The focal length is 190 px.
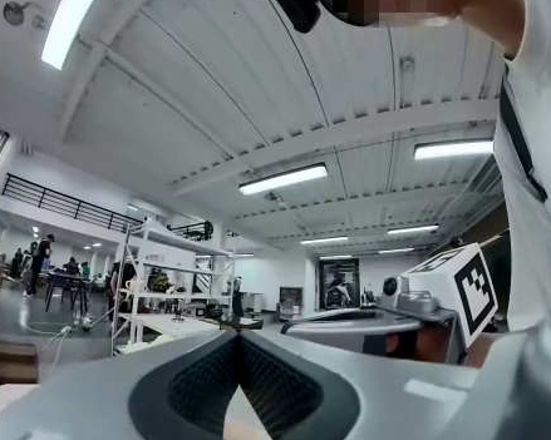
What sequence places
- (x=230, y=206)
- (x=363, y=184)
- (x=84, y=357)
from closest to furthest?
1. (x=84, y=357)
2. (x=363, y=184)
3. (x=230, y=206)

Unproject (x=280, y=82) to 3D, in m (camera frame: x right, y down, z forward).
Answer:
(0.084, -1.250, 1.556)

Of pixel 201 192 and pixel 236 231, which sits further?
pixel 236 231

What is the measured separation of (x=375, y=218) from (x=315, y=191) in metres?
2.151

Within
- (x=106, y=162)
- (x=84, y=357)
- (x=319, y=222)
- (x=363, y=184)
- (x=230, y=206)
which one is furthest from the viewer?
(x=319, y=222)

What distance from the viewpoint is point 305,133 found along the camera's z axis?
2.154m

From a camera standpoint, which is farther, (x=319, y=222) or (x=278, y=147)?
(x=319, y=222)

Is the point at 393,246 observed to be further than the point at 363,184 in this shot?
Yes

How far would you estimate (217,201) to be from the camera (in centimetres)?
376.6

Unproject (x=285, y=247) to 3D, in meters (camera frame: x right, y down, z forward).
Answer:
(0.272, 0.720, 4.966)

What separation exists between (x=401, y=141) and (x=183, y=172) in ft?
10.166

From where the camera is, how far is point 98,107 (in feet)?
4.543

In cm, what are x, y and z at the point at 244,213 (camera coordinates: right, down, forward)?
(-72.6, -15.3, 438.5)

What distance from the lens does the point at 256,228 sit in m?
4.865

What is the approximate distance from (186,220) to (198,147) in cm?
330.5

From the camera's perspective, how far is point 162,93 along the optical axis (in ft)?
4.805

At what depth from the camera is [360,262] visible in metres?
5.697

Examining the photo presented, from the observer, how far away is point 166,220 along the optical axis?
189.29 inches

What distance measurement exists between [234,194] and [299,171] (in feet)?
5.480

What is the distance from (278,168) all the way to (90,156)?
2.725m

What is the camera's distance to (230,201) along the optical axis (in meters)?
3.778

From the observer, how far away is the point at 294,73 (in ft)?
4.860

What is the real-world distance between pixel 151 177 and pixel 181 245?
1274 mm
